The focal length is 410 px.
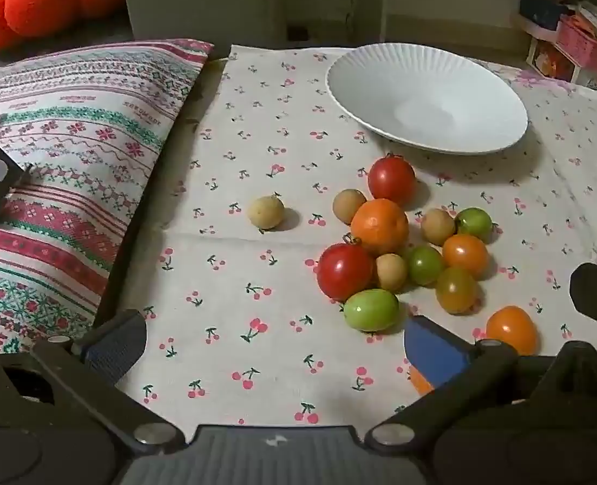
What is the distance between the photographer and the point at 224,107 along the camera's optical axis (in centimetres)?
41.6

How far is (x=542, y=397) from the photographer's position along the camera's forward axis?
66 millimetres

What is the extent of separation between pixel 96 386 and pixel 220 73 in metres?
0.460

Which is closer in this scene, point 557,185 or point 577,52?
point 557,185

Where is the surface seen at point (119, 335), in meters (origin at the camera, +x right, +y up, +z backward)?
(-0.053, -0.028, -0.110)

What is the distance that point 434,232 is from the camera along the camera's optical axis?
29.1 cm

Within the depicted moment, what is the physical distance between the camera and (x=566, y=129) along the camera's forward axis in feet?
1.368

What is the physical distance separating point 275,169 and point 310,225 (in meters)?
0.072

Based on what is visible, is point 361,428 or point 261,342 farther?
point 261,342

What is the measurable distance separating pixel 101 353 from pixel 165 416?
0.141 meters

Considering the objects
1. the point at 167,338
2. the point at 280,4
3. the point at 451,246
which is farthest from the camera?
the point at 280,4

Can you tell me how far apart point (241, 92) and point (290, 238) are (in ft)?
0.723

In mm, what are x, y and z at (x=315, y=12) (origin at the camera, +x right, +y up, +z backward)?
(66, 756, -1176)

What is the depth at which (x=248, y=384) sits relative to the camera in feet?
0.764

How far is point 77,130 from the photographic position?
29.0 cm

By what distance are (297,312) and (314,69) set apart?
328mm

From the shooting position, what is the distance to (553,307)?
0.263m

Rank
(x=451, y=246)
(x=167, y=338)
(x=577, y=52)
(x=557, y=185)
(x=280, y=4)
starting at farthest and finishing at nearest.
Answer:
(x=577, y=52), (x=280, y=4), (x=557, y=185), (x=451, y=246), (x=167, y=338)

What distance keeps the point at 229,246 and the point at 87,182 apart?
0.383 ft

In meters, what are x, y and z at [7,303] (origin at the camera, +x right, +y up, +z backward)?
(-0.166, -0.038, -0.187)

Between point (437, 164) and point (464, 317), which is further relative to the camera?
point (437, 164)

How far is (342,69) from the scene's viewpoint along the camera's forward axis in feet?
1.307

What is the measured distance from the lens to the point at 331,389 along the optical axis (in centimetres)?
23.2
